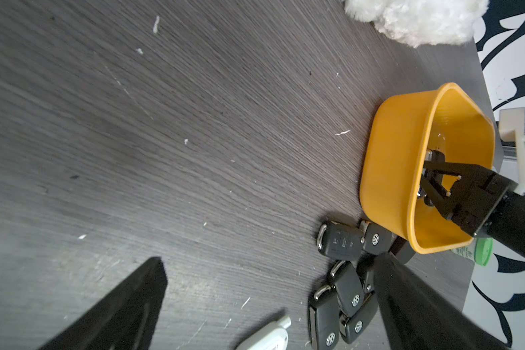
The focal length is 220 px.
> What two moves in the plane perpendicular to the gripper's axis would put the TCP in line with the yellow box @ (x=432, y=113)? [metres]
right 0.148 m, up 0.020 m
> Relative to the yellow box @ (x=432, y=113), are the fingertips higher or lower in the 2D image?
lower
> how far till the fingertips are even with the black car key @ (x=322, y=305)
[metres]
about 0.072 m
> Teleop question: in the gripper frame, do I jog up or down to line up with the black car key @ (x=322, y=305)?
down
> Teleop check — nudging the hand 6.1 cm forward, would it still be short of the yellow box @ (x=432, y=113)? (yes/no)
yes
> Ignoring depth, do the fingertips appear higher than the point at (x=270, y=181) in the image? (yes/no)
no
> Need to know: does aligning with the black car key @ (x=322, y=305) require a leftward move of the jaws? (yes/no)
no
